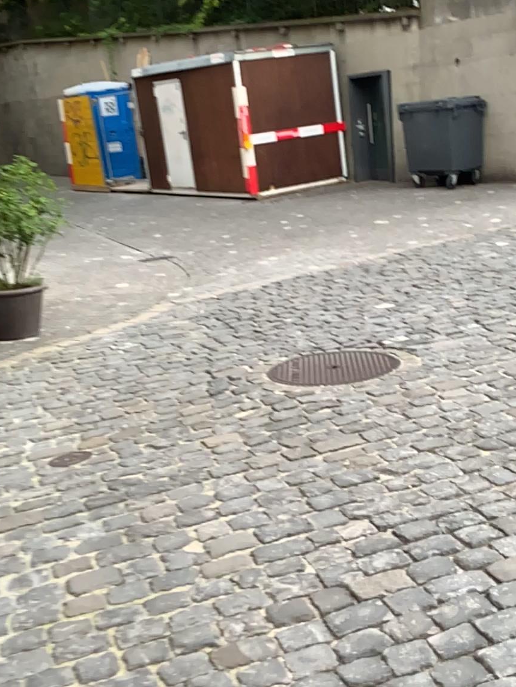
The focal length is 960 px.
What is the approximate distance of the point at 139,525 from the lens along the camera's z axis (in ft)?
11.3

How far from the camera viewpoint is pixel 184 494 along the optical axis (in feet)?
12.0

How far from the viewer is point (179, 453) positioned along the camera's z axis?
4.11 meters

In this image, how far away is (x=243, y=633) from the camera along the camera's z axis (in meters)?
2.66

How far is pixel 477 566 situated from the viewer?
284cm

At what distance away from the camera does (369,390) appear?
4.66m

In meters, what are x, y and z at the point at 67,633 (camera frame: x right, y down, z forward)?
(-0.54, 0.82, 2.77)

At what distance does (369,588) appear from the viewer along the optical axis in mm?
2799

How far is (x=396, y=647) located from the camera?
2494 millimetres

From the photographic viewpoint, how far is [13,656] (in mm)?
2688
